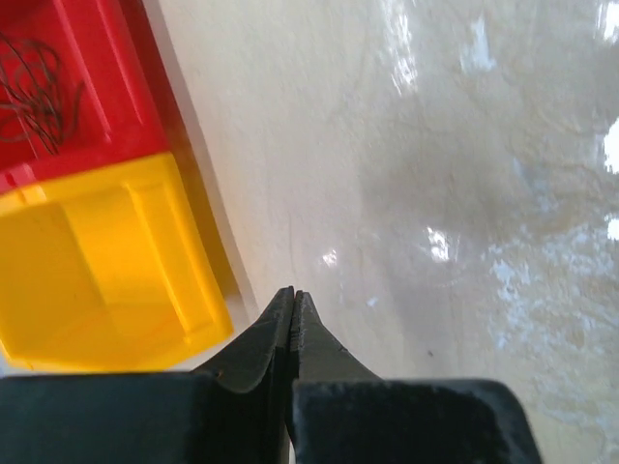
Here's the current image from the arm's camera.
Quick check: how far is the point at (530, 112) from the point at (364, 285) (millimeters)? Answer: 118 millimetres
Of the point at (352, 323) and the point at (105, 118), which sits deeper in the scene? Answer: the point at (352, 323)
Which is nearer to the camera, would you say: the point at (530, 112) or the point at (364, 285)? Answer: the point at (530, 112)
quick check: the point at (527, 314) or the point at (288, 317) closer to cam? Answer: the point at (288, 317)
